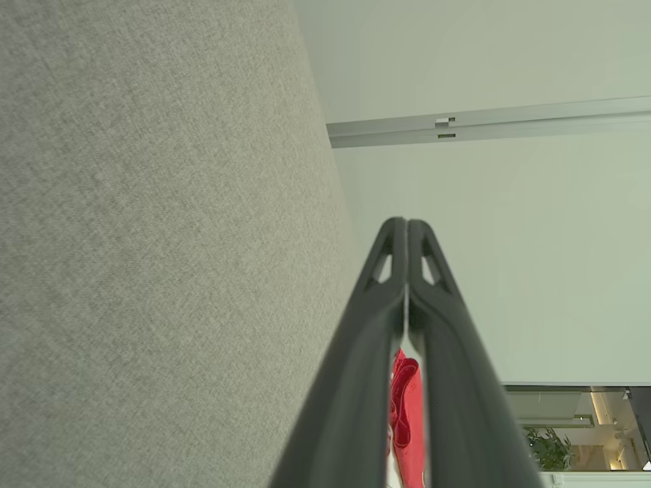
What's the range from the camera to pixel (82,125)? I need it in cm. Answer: 14.4
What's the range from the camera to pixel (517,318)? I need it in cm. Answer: 105.3
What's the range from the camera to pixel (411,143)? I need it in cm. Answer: 75.2
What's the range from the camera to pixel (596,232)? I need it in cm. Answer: 80.2
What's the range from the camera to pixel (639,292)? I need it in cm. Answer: 88.2
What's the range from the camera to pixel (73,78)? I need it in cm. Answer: 14.0
